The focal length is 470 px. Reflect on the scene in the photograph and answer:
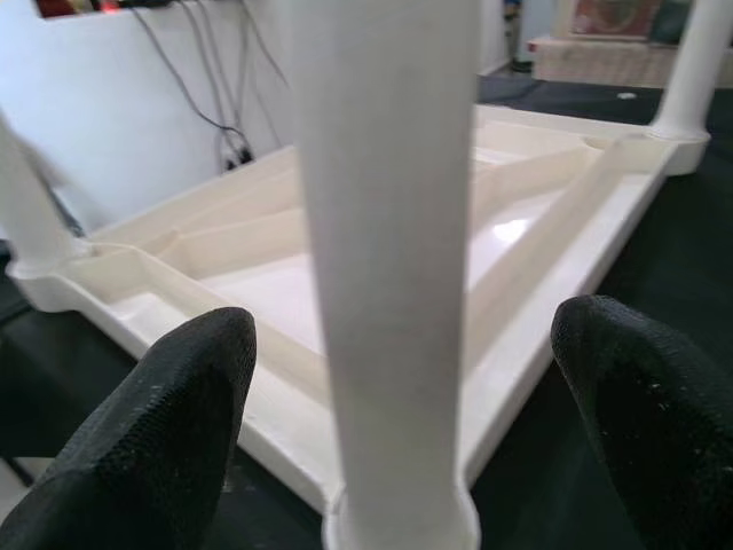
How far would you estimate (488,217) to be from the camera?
0.35m

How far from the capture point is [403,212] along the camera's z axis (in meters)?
0.07

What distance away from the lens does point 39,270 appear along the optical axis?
0.31 metres

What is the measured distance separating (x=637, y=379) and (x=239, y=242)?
283mm

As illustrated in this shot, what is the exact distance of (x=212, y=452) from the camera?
7.3 cm

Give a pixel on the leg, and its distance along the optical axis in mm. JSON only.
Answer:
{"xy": [391, 265], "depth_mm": 79}

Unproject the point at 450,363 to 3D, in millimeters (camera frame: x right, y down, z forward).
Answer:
(16, 19, 93)

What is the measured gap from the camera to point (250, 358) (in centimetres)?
9.0

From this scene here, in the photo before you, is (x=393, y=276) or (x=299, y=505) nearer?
(x=393, y=276)

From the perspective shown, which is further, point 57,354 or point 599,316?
point 57,354

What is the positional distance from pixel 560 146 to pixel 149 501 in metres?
0.46

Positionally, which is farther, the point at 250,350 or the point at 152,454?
the point at 250,350

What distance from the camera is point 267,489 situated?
7.16 inches

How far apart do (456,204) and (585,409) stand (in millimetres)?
45

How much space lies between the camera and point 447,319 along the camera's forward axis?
8.8 centimetres

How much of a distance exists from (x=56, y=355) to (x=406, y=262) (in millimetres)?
280

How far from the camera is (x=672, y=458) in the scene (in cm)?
6.4

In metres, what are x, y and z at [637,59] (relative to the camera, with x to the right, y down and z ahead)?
(0.531, -0.425, 0.932)
